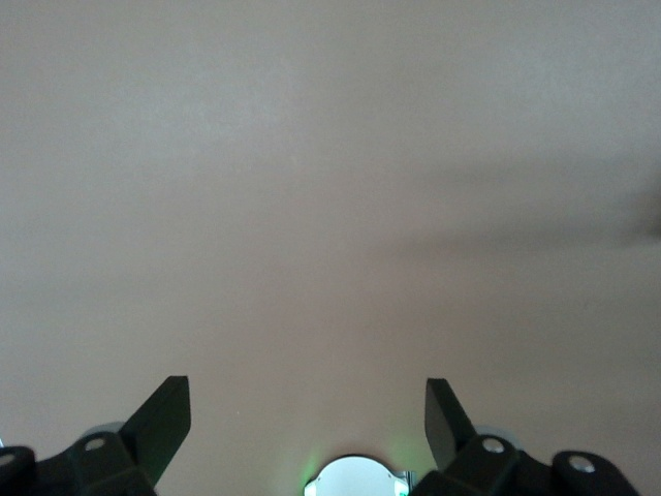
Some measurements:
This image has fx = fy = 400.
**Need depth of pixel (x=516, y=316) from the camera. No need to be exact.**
61 centimeters.

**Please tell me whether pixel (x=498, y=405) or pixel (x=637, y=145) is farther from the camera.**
Pixel (x=498, y=405).

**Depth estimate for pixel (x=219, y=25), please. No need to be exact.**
52 centimeters.

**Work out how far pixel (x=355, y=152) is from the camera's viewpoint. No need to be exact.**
56 centimeters.

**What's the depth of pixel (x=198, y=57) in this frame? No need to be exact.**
54 centimeters.

